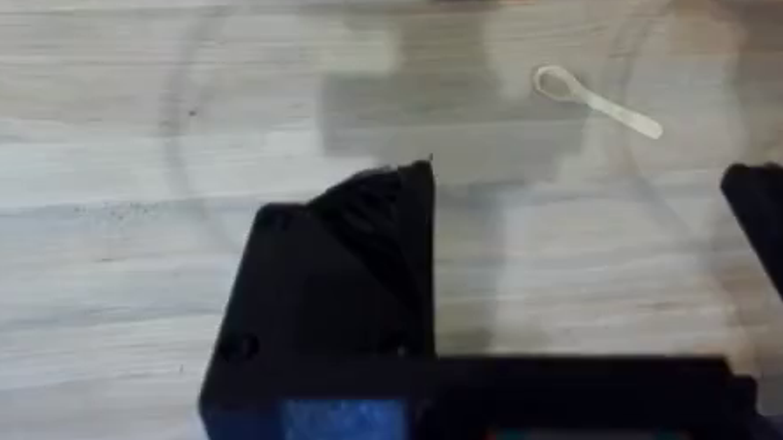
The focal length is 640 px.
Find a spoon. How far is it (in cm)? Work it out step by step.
Location: (567, 90)
Endpoints: (533, 71), (661, 135)
Apparent size = √((661 − 533)² + (135 − 71)²) = 143 px
Real size ≈ 11.4 cm
Distance = focal length × real size ÷ apparent size = 640 × 11.4 ÷ 143 = 51.0 cm
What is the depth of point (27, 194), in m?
0.45
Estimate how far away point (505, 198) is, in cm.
49.4
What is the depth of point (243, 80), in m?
0.46
